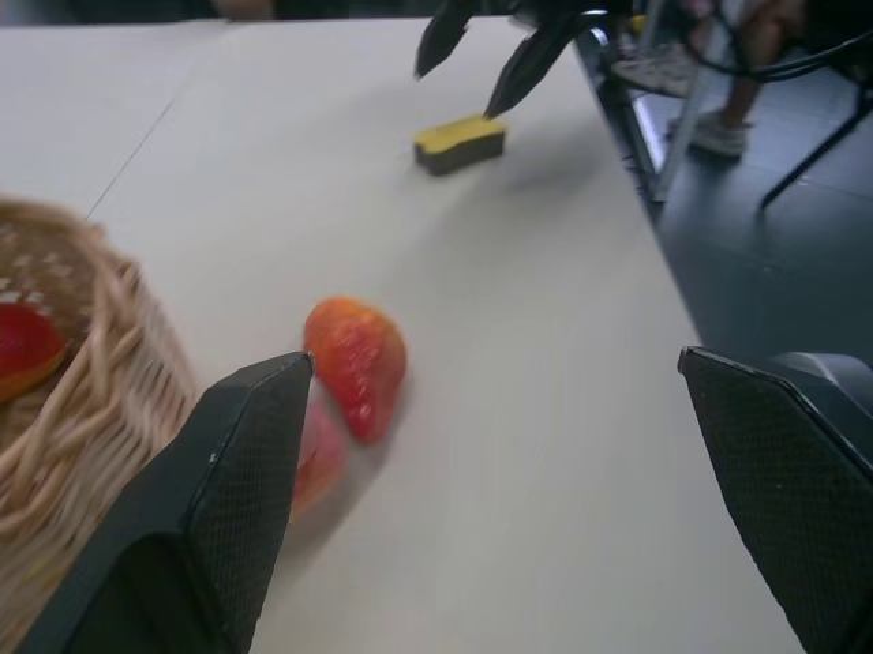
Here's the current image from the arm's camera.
The span of the yellow sponge at column 465, row 142 along its longest direction is 2.7in.
